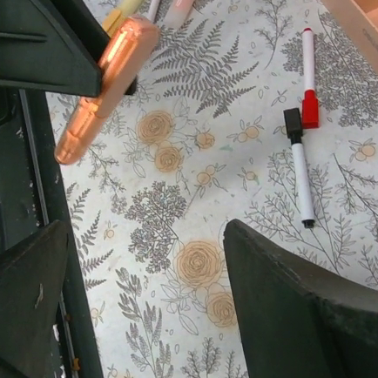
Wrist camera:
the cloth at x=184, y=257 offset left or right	right by 3 centimetres
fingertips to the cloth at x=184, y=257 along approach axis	8 centimetres
